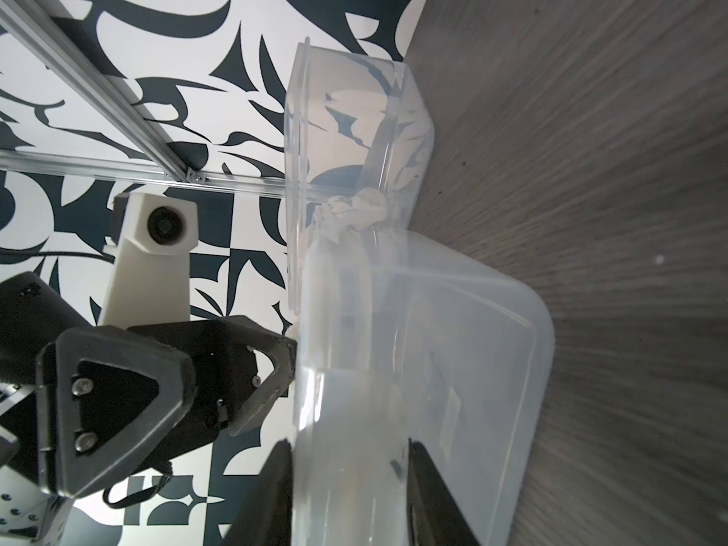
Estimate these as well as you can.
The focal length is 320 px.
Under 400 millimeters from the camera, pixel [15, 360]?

Yes.

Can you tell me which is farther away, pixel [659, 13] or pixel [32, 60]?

Pixel [32, 60].

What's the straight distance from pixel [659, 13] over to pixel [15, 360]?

About 302 millimeters.

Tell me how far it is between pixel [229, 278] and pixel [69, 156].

About 407 millimeters.

